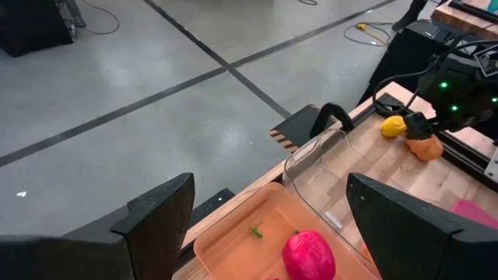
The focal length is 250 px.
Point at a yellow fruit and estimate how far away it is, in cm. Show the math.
Location: (393, 127)
Edges: (393, 116), (393, 136)
Apparent size = 136 − 116 = 20 px
Actual size ≈ 5.2 cm
Depth = focal length × actual size / apparent size = 250 × 5.2 / 20 = 65.0 cm
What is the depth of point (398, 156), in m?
0.61
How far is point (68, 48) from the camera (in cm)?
217.9
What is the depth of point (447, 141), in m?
0.65
